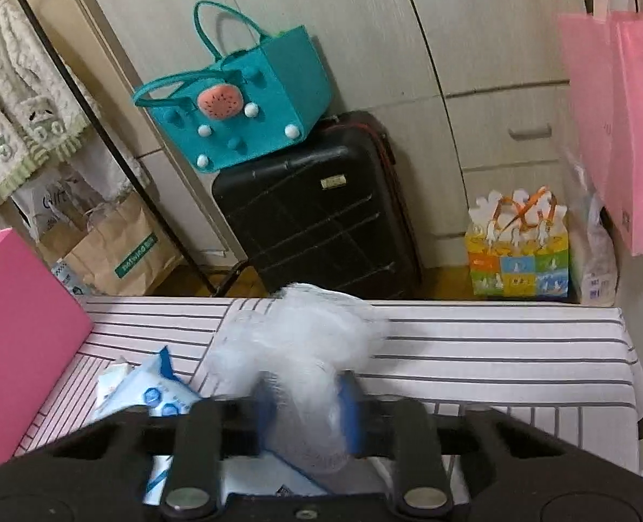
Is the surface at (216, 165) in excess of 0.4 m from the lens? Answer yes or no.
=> Yes.
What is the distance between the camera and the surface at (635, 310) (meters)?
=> 0.542
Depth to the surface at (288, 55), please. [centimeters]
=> 66.5
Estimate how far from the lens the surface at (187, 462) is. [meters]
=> 0.064
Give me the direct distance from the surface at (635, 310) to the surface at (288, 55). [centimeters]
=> 75.9
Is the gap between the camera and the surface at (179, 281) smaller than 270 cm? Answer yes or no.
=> Yes.
